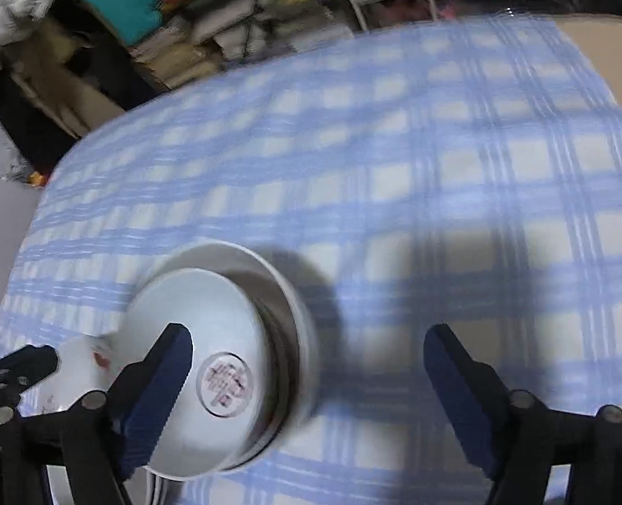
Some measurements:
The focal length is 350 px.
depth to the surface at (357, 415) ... 18.7 cm.
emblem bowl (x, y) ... (207, 369)
